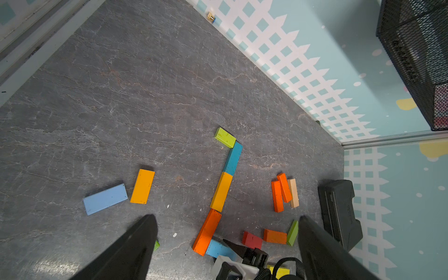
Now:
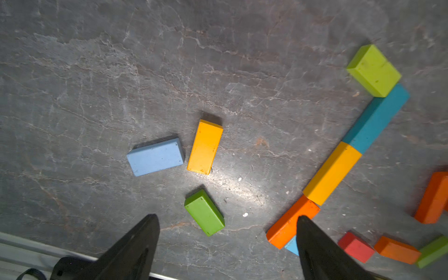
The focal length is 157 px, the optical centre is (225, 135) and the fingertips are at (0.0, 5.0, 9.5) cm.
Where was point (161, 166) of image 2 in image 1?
[110, 203]
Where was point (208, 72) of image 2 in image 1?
[144, 143]
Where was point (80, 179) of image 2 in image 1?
[24, 234]
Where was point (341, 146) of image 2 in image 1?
[222, 174]
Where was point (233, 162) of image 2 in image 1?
[162, 194]
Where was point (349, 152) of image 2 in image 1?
[226, 176]
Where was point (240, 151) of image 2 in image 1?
[166, 186]
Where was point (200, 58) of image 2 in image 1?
[139, 136]
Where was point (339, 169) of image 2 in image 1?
[224, 186]
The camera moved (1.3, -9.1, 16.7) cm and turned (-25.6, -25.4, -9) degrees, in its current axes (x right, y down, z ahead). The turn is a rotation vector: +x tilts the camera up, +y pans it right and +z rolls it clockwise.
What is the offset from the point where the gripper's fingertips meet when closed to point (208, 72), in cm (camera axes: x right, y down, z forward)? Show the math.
In image 1: (144, 143)
Lens distortion: small
With the camera's turn undone = (144, 143) rotated by (25.6, 25.4, 9) degrees = (222, 64)
Disparity in x = 222 - 208 = 14 px
Pixels from centre = 222 - 225 = -3 px
Depth = (focal length * move right - pixels from centre * move ahead) / disparity = (157 * 1.3 - (-3) * 16.7) / 14 = (204.1 - (-50.1)) / 14 = 254.2 / 14 = 18.2 cm
Right of the camera ≈ -2.0 cm
Down from the camera ≈ -6.8 cm
Offset = (right, down, depth) - fingertips = (-2.0, -6.8, 18.2) - (0.0, 5.0, 9.5) = (-2.0, -11.8, 8.7) cm
Between the fingers? no
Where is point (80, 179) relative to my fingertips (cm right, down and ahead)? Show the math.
In image 1: (24, 234)
Lens distortion: small
With the camera's turn undone = (24, 234) rotated by (25.6, 25.4, 9) degrees = (152, 122)
Disparity in x = 152 - 80 = 72 px
Pixels from centre = 152 - 225 = -73 px
Depth = (focal length * move right - pixels from centre * move ahead) / disparity = (157 * 1.3 - (-73) * 16.7) / 72 = (204.1 - (-1219.1)) / 72 = 1423.2 / 72 = 19.8 cm
Right of the camera ≈ -18.5 cm
Down from the camera ≈ 5.1 cm
Offset = (right, down, depth) - fingertips = (-18.5, 5.1, 19.8) - (0.0, 5.0, 9.5) = (-18.5, 0.1, 10.3) cm
Between the fingers? no
